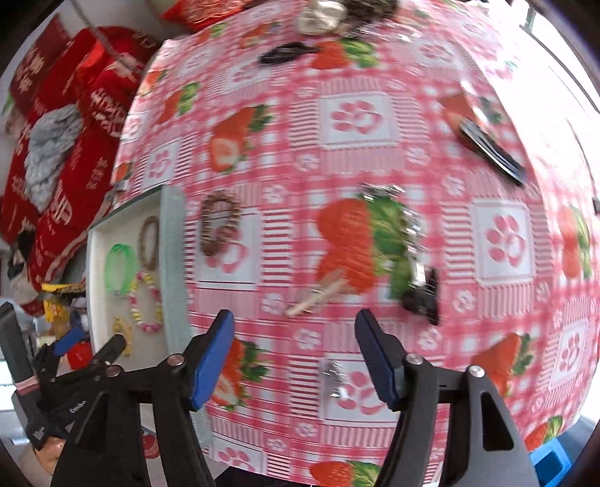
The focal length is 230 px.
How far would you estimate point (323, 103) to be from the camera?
0.195m

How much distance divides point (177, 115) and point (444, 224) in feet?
1.192

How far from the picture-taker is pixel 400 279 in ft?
0.525

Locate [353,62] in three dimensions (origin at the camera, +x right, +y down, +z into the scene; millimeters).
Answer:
(69, -225, 191)

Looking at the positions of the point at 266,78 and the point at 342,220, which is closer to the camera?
the point at 342,220

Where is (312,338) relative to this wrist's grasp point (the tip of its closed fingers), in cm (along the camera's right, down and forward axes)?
(1.4, 2.9, 4.7)

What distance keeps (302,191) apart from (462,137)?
0.164 m

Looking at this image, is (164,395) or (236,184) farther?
(236,184)

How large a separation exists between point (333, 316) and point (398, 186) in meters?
0.116

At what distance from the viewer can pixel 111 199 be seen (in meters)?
0.300

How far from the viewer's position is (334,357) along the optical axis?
0.554 ft

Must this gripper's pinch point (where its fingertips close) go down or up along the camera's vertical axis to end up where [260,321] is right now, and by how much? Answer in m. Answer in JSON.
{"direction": "down", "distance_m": 0.020}

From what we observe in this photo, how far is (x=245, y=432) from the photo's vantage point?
0.606 ft

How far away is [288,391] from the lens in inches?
6.98

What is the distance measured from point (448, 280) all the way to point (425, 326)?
4.0 centimetres

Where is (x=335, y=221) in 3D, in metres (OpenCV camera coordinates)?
(0.033, -0.027, 0.180)

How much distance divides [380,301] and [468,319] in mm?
79

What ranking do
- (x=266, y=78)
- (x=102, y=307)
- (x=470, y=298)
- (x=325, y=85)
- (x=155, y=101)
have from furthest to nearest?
(x=155, y=101), (x=102, y=307), (x=266, y=78), (x=325, y=85), (x=470, y=298)

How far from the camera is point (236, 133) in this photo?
22.3 cm

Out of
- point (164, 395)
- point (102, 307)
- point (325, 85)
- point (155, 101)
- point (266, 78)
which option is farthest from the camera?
point (155, 101)

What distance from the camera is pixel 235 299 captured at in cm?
20.0

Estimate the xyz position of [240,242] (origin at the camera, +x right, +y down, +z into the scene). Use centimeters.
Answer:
(-4.8, -1.2, 20.4)

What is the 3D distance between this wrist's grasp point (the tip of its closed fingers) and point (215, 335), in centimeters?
5.4

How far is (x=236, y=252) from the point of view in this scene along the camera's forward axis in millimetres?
204

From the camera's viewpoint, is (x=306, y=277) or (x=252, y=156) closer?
(x=306, y=277)

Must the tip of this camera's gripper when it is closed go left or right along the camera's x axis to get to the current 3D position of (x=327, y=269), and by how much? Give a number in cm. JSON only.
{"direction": "right", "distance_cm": 2.5}

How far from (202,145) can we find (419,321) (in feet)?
0.938
